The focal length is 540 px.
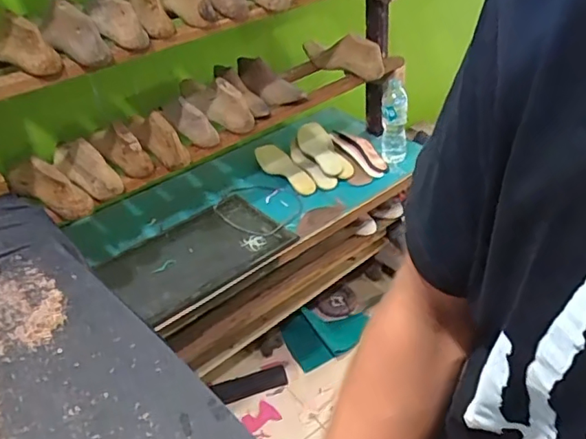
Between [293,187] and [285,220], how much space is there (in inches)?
5.41

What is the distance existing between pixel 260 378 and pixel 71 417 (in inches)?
44.81

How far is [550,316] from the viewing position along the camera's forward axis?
0.766 ft

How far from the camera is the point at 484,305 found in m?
0.310

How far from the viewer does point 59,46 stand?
33.30 inches

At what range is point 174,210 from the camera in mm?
1385

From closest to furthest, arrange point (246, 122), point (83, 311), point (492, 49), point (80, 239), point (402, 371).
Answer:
point (492, 49) < point (402, 371) < point (83, 311) < point (246, 122) < point (80, 239)

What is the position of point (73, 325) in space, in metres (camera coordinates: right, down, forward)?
(-0.283, 0.137, 0.699)

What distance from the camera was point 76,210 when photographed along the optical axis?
90.6 centimetres

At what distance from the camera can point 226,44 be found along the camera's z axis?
136.9cm

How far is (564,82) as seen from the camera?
0.224m

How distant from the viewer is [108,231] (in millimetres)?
1268

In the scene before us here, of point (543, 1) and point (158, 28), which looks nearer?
point (543, 1)

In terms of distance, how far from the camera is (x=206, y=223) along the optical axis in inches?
50.96

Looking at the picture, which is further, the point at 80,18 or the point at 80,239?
the point at 80,239

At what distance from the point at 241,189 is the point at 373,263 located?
0.707 m

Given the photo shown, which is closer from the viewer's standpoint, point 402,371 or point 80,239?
point 402,371

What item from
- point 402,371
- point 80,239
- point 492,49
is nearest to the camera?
point 492,49

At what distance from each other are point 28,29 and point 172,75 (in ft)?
1.752

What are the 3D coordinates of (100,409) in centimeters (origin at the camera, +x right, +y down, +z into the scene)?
(-21.5, 21.2, 60.2)

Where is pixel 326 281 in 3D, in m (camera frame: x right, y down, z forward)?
(0.099, 0.184, 1.586)

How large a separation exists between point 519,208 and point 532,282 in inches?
1.36

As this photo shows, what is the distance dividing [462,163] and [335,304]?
5.279ft
